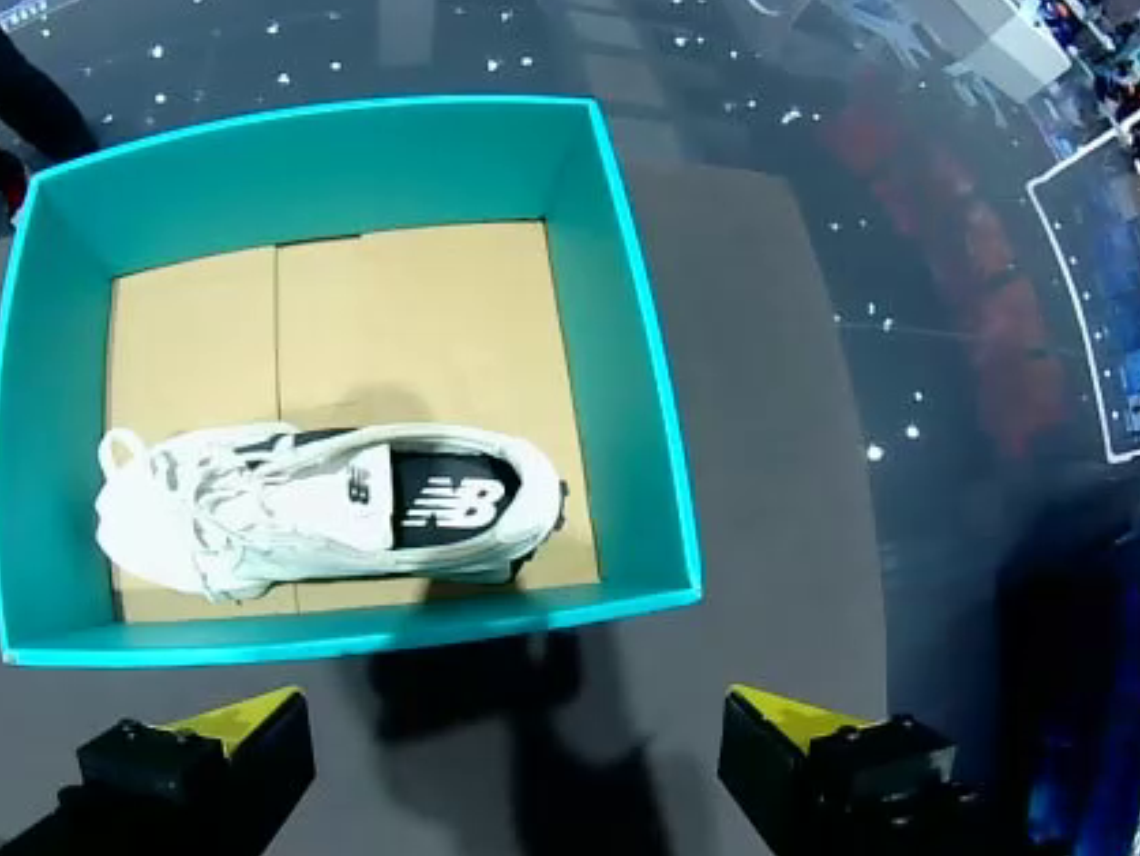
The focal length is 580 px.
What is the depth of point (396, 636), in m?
0.24
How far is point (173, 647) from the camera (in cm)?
22.9
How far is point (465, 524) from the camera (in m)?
0.34
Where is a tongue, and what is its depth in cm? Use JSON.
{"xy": [345, 502], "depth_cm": 28.1}
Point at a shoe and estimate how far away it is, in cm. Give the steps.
Pixel: (222, 516)
Edge pixels: (327, 432), (332, 576)
Apparent size = √((332 − 327)² + (576 − 432)²) = 144 px
True size ≈ 7.4 cm
Depth = focal length × true size ÷ apparent size = 580 × 7.4 ÷ 144 = 29.8 cm
